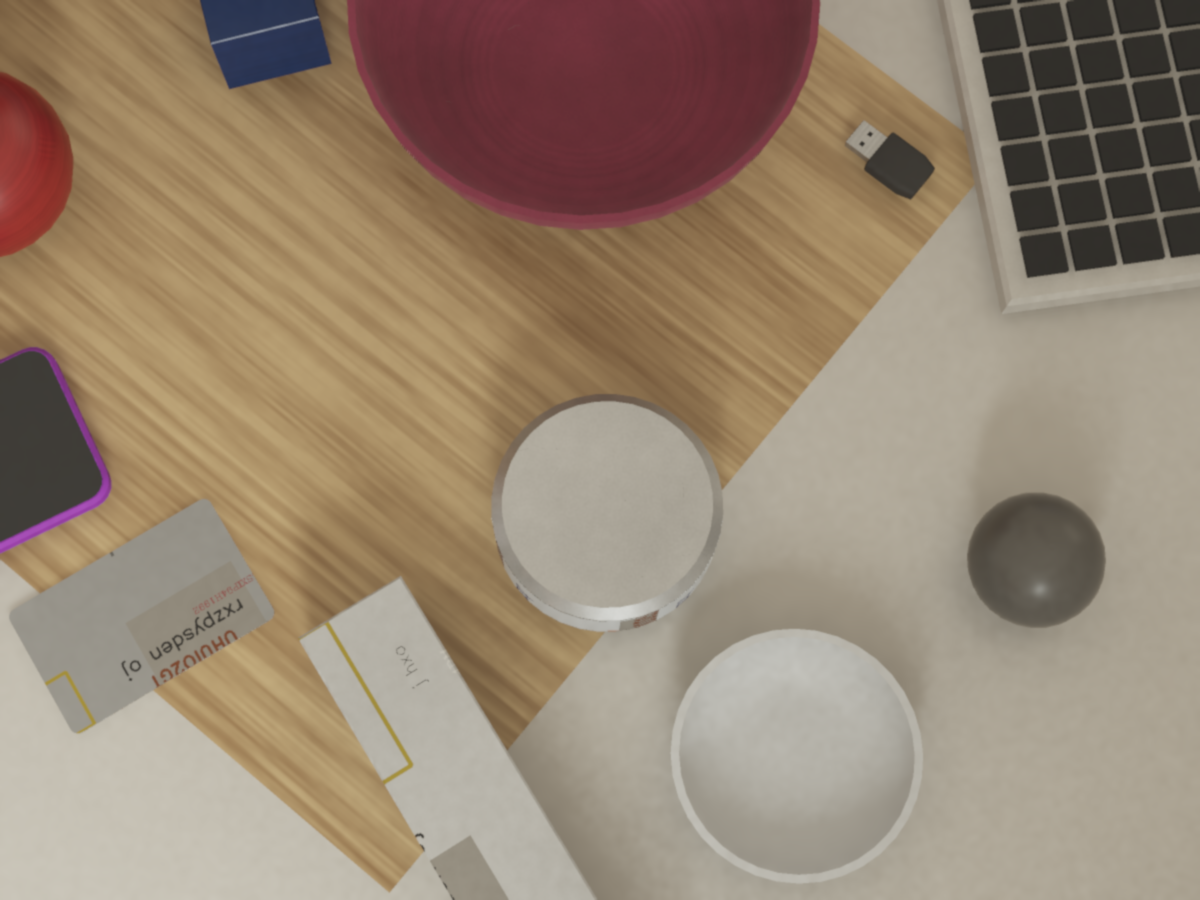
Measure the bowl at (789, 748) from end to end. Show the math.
Physical size ≈ 9.0 cm
Edge pixels: (707, 666), (886, 845)
Apparent size = sqrt((886 - 707)^2 + (845 - 666)^2) = 253 px
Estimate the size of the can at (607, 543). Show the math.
Physical size ≈ 8.7 cm
Edge pixels: (607, 394), (607, 631)
Apparent size = 631 - 394 = 237 px
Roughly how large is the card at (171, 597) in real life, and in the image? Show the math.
Physical size ≈ 8.6 cm
Edge pixels: (40, 675), (242, 556)
Apparent size = sqrt((242 - 40)^2 + (675 - 556)^2) = 234 px
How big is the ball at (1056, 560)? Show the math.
Physical size ≈ 4.9 cm
Edge pixels: (967, 560), (1105, 560)
Apparent size = 1105 - 967 = 138 px
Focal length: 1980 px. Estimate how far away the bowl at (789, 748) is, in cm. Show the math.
Depth = focal length * physical size / apparent size = 1980 * 9.0 / 253 = 70.4 cm
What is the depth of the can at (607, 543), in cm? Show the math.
Depth = focal length * physical size / apparent size = 1980 * 8.7 / 237 = 72.7 cm
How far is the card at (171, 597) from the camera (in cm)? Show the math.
Depth = focal length * physical size / apparent size = 1980 * 8.6 / 234 = 72.8 cm
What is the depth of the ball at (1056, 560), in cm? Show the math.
Depth = focal length * physical size / apparent size = 1980 * 4.9 / 138 = 70.3 cm
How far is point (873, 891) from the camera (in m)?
0.723
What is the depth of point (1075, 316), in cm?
77.7
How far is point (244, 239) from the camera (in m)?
0.779
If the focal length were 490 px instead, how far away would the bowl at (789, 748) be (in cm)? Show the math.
Depth = focal length * physical size / apparent size = 490 * 9.0 / 253 = 17.4 cm
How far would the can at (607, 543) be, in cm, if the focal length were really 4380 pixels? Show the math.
Depth = focal length * physical size / apparent size = 4380 * 8.7 / 237 = 160.8 cm
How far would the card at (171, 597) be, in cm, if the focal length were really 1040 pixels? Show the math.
Depth = focal length * physical size / apparent size = 1040 * 8.6 / 234 = 38.2 cm
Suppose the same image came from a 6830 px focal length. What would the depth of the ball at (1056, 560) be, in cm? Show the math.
Depth = focal length * physical size / apparent size = 6830 * 4.9 / 138 = 242.5 cm
